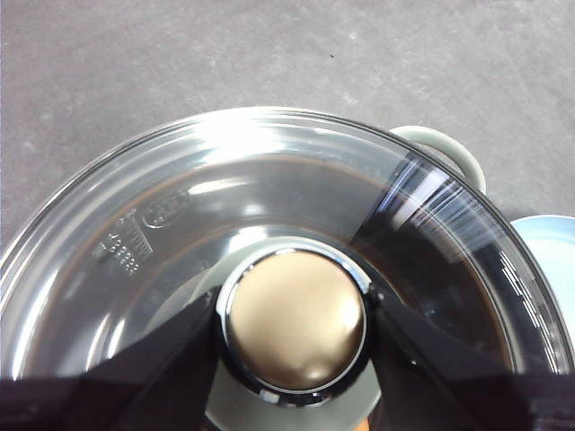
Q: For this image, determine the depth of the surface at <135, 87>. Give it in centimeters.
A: Maybe 38.7 centimeters.
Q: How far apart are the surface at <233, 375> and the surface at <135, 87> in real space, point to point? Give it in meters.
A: I get 0.349 meters.
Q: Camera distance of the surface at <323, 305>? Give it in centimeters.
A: Roughly 10.8 centimeters.
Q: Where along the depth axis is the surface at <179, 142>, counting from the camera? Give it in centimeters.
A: 18.0 centimeters, roughly.
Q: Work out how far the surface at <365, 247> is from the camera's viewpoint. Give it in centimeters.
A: It's roughly 20.0 centimeters from the lens.
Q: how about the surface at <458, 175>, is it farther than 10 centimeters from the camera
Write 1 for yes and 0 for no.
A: 1
